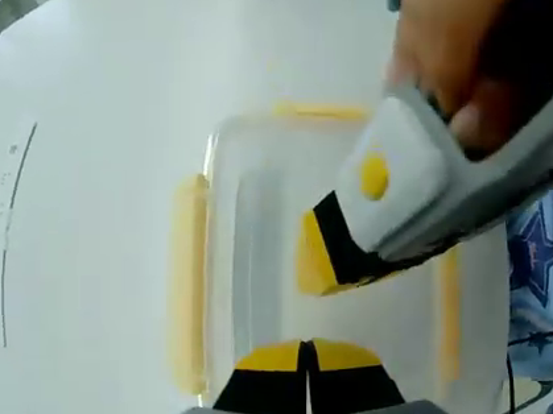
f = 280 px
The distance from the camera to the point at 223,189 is 226 mm.
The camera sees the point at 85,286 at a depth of 206 mm.
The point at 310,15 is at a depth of 289 mm.
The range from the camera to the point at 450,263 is 201 mm.
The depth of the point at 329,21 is 284 mm.
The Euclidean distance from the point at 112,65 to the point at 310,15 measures 261 mm.
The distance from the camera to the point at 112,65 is 281 mm.
